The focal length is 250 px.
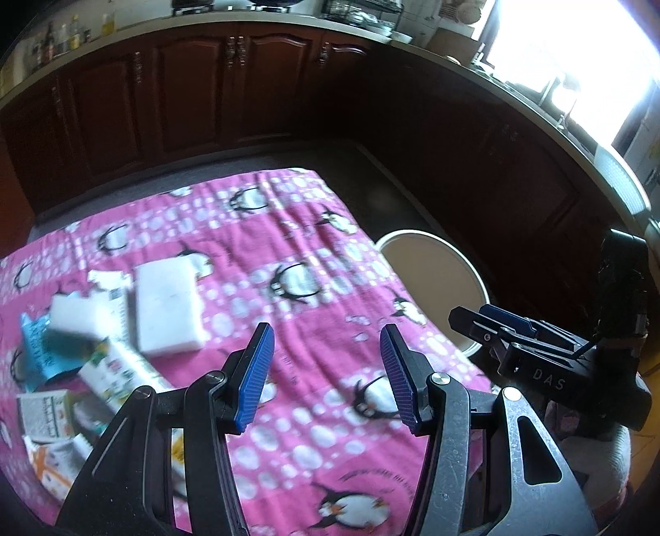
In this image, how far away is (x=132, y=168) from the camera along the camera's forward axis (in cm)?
87.8

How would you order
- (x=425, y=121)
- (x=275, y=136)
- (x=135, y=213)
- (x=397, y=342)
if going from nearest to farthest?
(x=397, y=342)
(x=135, y=213)
(x=425, y=121)
(x=275, y=136)

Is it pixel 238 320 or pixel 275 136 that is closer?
pixel 238 320

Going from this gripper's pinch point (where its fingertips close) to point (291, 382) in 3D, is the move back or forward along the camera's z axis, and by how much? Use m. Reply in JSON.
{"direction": "forward", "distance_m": 0.072}

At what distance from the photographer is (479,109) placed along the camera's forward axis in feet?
2.458

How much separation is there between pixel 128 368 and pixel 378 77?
5.141ft

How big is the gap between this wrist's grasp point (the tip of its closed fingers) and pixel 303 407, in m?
0.103

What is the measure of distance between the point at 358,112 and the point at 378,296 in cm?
142.4

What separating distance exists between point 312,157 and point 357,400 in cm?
138.1

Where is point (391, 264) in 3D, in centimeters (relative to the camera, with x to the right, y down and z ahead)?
(13.9, -1.2, 53.9)

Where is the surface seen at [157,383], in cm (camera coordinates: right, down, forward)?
(-12.1, 8.1, 13.9)

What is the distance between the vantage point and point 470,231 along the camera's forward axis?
1035 mm

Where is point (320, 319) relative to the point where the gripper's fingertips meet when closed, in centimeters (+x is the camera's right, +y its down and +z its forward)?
(-0.6, 1.3, 11.3)

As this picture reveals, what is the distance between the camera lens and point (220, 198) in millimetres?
306

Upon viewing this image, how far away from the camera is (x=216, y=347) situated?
206 millimetres

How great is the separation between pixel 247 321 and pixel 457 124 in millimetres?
1145

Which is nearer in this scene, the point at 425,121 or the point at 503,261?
the point at 503,261

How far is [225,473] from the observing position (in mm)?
42

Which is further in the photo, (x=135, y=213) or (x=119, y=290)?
(x=135, y=213)

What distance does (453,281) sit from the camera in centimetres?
51.5

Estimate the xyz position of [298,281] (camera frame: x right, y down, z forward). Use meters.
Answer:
(-0.030, 0.012, 0.262)

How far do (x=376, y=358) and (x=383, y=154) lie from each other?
4.526 ft

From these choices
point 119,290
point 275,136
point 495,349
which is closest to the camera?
point 495,349

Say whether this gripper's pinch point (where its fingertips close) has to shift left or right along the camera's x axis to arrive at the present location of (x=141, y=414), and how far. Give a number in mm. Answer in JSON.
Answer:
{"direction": "left", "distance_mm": 55}

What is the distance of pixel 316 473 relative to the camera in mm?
149

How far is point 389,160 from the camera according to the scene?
1.325 m

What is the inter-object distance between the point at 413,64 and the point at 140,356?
56.42 inches
